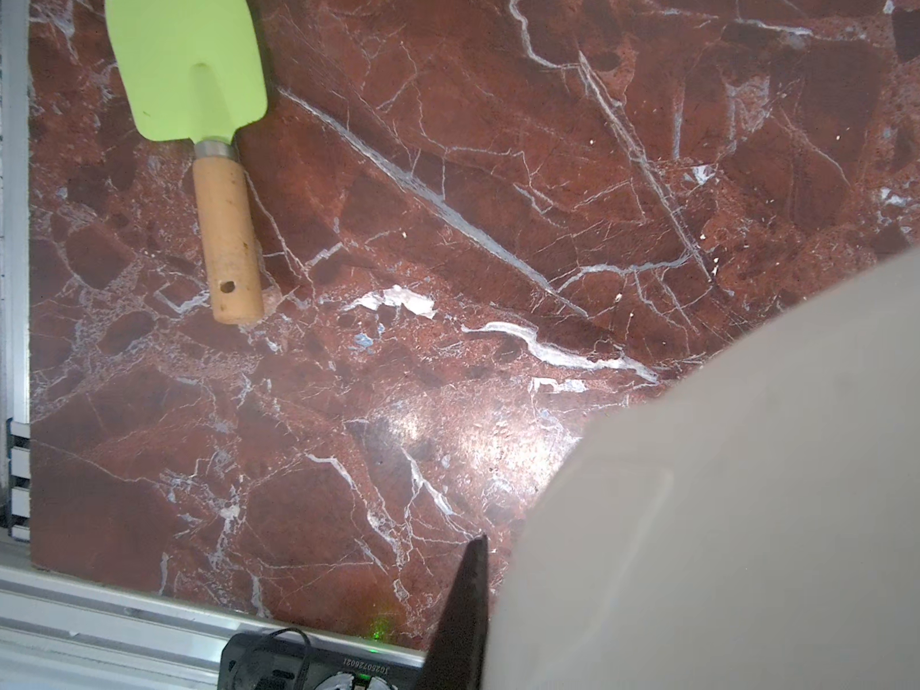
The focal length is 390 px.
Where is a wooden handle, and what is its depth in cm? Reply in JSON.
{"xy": [219, 173], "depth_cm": 20.1}
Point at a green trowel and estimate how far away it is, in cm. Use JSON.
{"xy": [184, 44], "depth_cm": 20.1}
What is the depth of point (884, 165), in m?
0.223
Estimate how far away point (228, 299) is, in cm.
19.7
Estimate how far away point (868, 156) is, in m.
0.222
